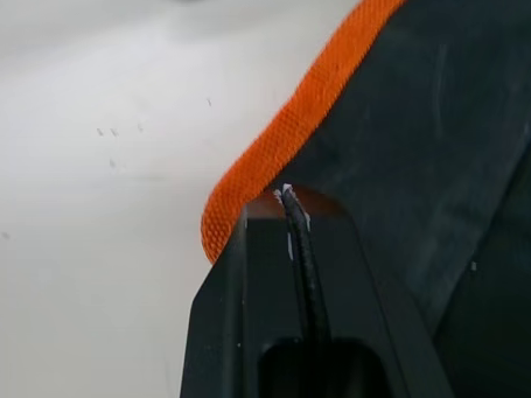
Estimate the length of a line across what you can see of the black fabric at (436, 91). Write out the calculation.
Actual span ≈ 4.5 cm
Edges: (368, 56), (530, 141)
Span in pixels = √((530 - 368)² + (141 - 56)²) = 183 px
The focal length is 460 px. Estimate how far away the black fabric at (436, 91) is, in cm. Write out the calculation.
Depth = focal length · actual span / span in pixels = 460 · 4.5 / 183 = 11.3 cm
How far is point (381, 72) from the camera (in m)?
0.124
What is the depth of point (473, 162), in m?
0.106
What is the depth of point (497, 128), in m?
0.109
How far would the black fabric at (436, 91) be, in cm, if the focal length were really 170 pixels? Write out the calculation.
Depth = focal length · actual span / span in pixels = 170 · 4.5 / 183 = 4.2 cm
